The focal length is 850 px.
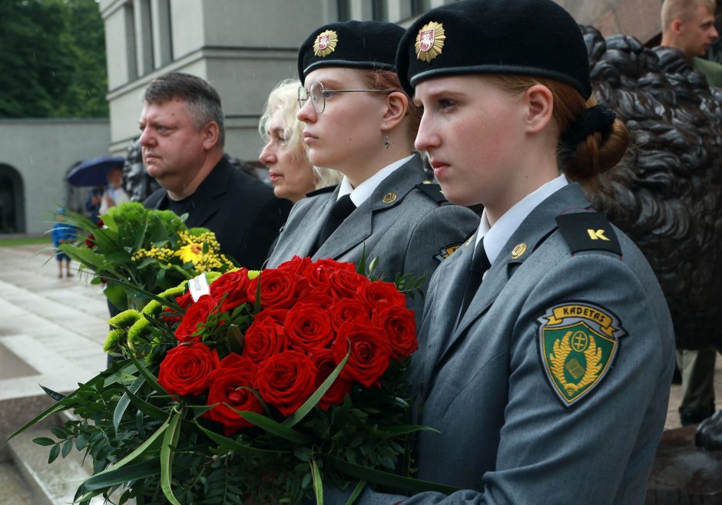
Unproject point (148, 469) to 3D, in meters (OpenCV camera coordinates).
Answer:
(-0.37, 0.38, 1.48)

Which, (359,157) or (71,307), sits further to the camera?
(71,307)

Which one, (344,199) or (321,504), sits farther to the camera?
(344,199)

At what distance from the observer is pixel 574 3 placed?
546 cm

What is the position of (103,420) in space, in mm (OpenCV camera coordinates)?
(-491, 320, 1625)

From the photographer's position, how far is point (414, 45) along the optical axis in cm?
171

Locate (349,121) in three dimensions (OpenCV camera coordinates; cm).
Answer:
(-3, -38, 248)

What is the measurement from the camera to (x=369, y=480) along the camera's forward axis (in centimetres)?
146

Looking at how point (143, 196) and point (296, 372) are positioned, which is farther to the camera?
point (143, 196)

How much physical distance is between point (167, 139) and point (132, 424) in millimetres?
2571

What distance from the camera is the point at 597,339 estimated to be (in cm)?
136

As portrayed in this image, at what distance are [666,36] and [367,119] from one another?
2.32 m

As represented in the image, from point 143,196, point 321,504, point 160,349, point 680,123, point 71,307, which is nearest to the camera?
point 321,504

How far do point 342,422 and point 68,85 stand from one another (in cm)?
4445

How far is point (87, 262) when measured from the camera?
298 cm

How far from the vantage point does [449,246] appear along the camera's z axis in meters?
2.31

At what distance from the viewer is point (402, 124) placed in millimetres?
2570

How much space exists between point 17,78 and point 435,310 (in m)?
43.0

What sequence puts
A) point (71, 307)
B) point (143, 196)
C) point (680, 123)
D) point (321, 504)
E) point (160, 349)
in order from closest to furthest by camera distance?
point (321, 504)
point (160, 349)
point (680, 123)
point (143, 196)
point (71, 307)

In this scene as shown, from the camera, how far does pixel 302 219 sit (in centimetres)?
288

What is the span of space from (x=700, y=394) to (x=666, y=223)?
2403 mm

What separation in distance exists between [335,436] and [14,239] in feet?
111

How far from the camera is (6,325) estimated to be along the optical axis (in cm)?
878
